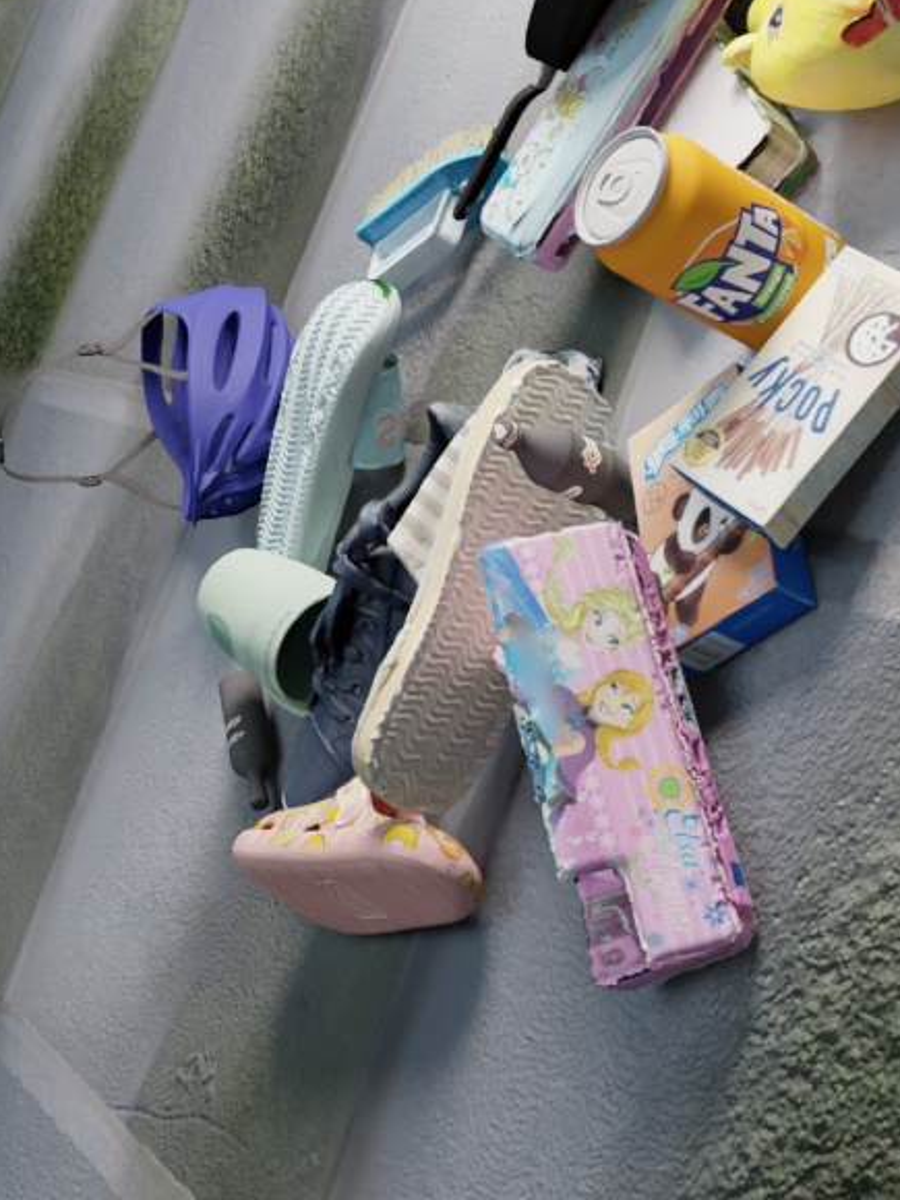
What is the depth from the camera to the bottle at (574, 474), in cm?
106.6
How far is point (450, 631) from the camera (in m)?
1.06
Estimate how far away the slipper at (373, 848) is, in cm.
111.6
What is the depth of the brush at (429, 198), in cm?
135.3
